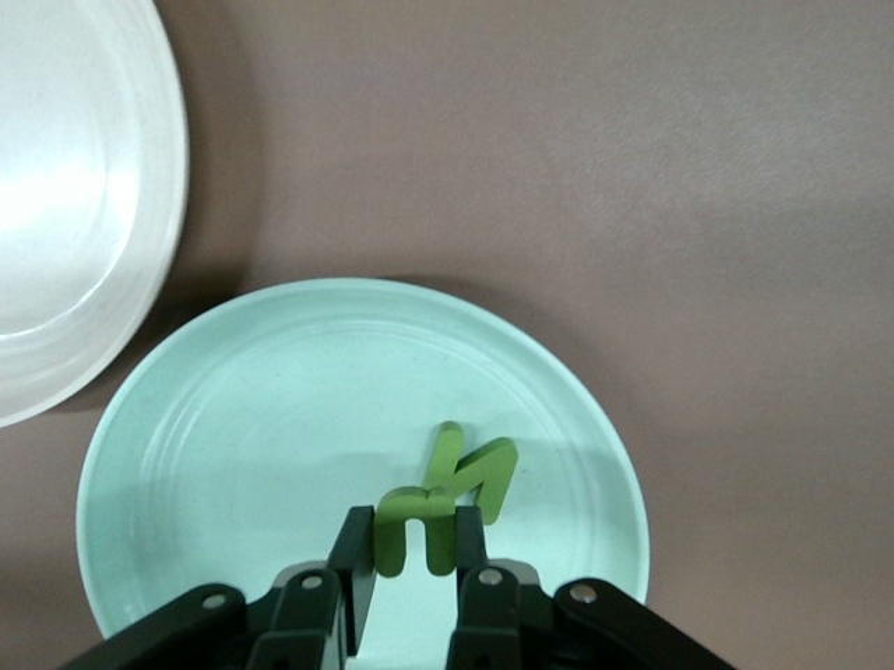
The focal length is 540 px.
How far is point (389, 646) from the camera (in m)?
0.221
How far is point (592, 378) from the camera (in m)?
0.200
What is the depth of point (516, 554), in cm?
20.9
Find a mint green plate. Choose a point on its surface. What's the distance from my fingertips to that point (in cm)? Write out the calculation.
Where the fingertips would meet: pixel (413, 533), depth ≈ 16.4 cm
Mint green plate: pixel (299, 401), depth ≈ 20.3 cm
Ahead = object depth - fingertip depth = 20.3 - 16.4 = 3.9 cm
Right of the fingertips ≈ -4.5 cm
Down from the fingertips ≈ -3.6 cm
Straight-line distance = sqrt(ahead^2 + right^2 + down^2) = sqrt(3.9^2 + (-4.5)^2 + (-3.6)^2) = 7.0 cm
